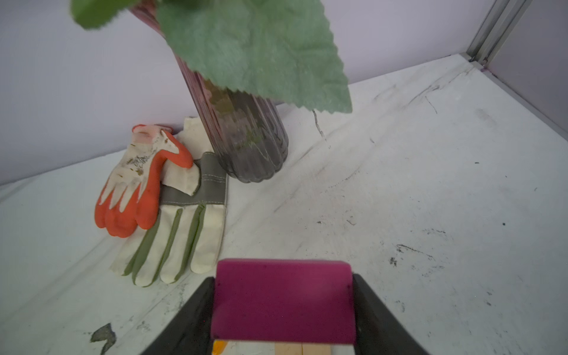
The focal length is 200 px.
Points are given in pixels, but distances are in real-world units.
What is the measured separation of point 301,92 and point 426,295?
218 millimetres

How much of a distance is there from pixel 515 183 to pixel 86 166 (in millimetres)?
641

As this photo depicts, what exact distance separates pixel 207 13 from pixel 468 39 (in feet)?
1.59

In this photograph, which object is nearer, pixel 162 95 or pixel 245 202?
pixel 245 202

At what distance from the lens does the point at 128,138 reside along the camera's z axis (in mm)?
388

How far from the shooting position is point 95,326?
8.96 inches

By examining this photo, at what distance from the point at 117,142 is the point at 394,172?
486 millimetres

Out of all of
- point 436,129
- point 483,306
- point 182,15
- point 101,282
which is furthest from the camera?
point 436,129

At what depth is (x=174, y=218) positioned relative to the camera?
271 millimetres

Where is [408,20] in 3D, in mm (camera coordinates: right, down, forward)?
(202, -223, 314)

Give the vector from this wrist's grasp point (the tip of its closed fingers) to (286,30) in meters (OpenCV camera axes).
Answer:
(0.004, -0.115, 0.002)

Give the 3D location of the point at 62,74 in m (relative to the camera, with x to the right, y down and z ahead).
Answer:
(-0.310, -0.130, 0.284)

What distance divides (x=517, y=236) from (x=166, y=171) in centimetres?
43.6

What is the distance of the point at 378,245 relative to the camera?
0.22m

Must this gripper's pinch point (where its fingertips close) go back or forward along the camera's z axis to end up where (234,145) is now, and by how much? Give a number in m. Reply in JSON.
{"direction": "forward", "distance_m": 0.141}

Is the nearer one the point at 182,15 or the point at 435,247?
the point at 182,15

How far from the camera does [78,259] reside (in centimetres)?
27.4

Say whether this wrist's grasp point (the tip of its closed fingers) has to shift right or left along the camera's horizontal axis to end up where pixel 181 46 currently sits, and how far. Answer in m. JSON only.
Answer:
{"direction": "left", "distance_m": 0.048}

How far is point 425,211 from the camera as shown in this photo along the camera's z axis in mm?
231

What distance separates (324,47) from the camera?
0.318 ft

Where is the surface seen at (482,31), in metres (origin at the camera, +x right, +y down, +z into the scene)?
(0.352, -0.227, 0.346)

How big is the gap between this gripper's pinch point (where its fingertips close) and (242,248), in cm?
16.1

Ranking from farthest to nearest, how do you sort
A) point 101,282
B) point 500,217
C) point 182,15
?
point 101,282 > point 500,217 > point 182,15

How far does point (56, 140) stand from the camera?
0.36 m

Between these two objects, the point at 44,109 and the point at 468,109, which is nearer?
the point at 468,109

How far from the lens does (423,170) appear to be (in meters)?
0.26

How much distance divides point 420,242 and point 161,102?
16.66 inches
